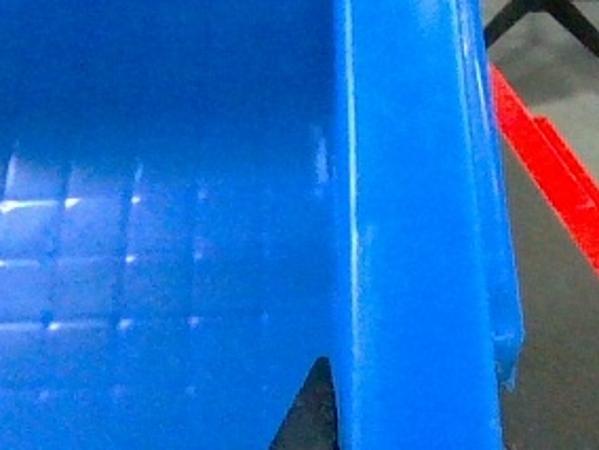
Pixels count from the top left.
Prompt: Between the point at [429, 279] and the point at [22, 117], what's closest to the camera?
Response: The point at [429, 279].

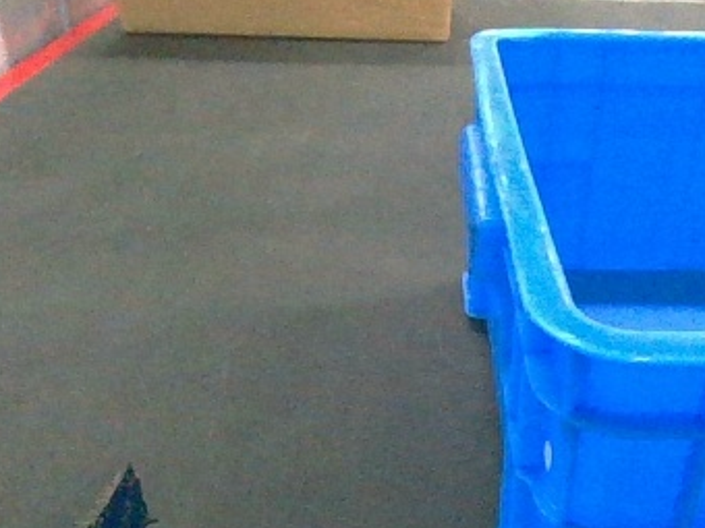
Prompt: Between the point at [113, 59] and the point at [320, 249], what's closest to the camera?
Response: The point at [320, 249].

